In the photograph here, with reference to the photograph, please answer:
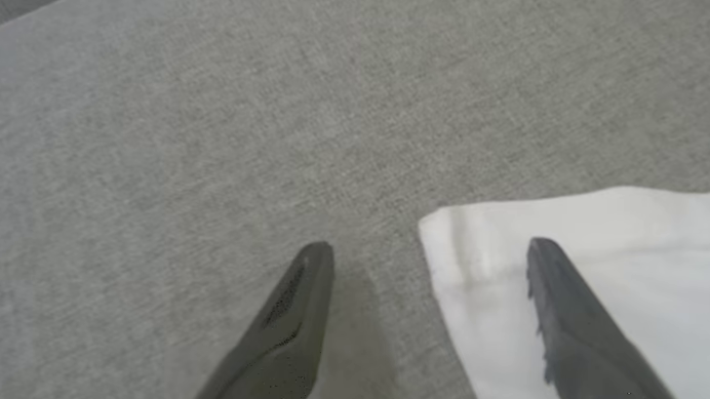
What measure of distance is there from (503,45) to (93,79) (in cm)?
10.8

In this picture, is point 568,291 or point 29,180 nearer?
point 568,291

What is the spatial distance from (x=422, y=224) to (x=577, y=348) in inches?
1.87

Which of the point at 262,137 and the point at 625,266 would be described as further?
the point at 262,137

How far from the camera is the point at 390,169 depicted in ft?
0.389

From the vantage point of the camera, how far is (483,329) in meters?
0.103

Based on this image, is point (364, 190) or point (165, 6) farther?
point (165, 6)

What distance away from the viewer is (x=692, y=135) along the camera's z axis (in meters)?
0.113

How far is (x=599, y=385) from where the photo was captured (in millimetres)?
67

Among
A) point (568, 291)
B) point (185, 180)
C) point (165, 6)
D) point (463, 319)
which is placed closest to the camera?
point (568, 291)

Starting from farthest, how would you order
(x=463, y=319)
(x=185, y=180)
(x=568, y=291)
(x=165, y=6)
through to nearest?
1. (x=165, y=6)
2. (x=185, y=180)
3. (x=463, y=319)
4. (x=568, y=291)

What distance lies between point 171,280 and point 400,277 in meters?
0.050

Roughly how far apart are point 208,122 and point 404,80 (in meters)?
0.049

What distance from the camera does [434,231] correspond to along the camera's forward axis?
0.365ft

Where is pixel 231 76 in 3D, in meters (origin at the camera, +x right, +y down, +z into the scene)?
(-0.031, -0.031, 0.135)

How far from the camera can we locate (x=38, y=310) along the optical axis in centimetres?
11.7

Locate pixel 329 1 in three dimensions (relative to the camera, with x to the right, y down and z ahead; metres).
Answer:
(-0.007, -0.055, 0.143)

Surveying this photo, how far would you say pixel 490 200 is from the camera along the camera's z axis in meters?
0.113

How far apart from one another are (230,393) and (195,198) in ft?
0.196

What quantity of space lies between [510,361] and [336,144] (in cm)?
6.4

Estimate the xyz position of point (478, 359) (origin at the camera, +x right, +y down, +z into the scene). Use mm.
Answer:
(26, 33, 101)

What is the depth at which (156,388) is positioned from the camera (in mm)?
107

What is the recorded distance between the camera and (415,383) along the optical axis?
101 mm
